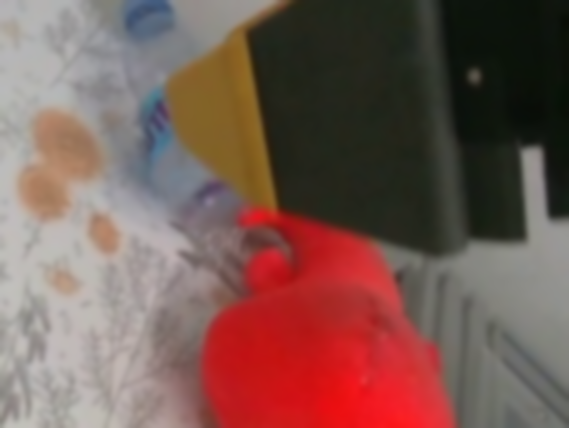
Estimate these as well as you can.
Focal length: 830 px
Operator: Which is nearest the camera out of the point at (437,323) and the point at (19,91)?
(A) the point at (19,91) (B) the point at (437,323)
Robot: A
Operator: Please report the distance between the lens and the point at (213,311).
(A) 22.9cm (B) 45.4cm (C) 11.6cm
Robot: B
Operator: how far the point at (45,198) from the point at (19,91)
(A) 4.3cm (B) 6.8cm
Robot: B
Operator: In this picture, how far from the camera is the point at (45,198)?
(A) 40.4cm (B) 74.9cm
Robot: A
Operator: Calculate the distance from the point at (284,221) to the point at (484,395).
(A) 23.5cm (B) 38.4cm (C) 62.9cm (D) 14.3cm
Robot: A
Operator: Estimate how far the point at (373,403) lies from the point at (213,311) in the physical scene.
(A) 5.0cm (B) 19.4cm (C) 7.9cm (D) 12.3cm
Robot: D
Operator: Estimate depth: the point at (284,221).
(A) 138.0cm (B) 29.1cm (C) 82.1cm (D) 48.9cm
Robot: D
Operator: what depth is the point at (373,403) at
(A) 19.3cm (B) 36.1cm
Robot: B
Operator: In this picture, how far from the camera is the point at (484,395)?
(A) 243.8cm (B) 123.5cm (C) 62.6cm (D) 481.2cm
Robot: C
